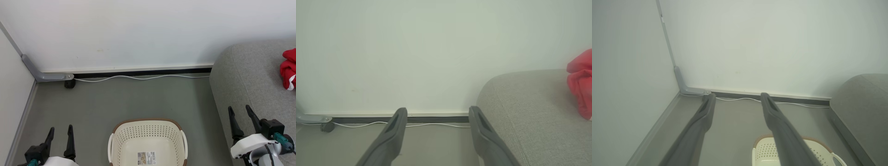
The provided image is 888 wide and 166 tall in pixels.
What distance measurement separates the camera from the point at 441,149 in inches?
26.96

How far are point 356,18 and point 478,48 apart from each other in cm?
49.0

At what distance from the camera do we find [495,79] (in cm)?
51.6

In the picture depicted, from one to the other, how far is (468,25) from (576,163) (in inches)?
20.42

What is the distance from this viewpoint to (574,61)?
1.069 feet

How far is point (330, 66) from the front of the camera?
68.8 centimetres

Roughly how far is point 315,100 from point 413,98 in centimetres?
55.0

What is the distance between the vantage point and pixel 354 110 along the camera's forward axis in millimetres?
821

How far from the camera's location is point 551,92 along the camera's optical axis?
364mm

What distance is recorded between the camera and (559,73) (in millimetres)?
452

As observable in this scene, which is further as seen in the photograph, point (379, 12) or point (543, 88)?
point (379, 12)

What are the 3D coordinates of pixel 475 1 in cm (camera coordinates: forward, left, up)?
(56.2, -10.5, 28.0)

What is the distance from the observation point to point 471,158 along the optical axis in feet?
2.110

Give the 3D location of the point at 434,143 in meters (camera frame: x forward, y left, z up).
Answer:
(0.718, 0.047, -0.291)

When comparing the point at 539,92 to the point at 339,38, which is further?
the point at 339,38

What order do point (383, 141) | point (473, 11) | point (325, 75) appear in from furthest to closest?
point (325, 75)
point (473, 11)
point (383, 141)

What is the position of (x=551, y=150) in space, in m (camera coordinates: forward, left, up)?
(0.239, -0.169, -0.106)

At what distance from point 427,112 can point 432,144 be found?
17.5cm

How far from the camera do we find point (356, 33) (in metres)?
0.615

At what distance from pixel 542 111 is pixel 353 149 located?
0.790 metres

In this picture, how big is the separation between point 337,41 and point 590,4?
0.953 m

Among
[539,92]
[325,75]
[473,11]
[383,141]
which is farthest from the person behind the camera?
[325,75]

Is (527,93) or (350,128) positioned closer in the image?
(527,93)
